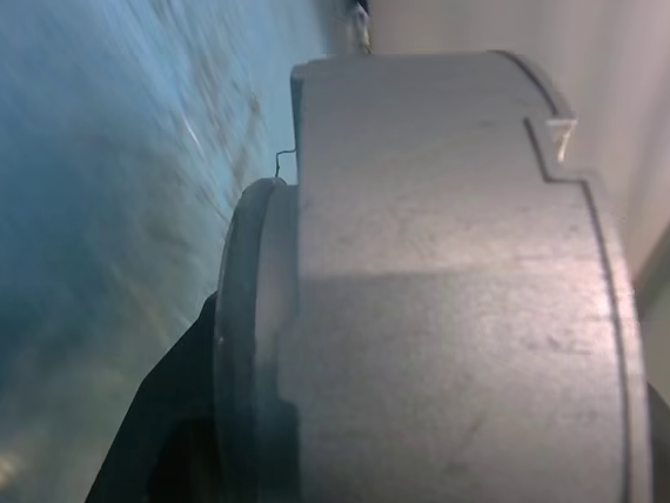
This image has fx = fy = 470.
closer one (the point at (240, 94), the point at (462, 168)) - The point at (462, 168)
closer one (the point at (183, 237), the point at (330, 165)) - The point at (330, 165)
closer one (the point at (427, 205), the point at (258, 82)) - The point at (427, 205)
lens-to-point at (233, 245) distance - 0.07m
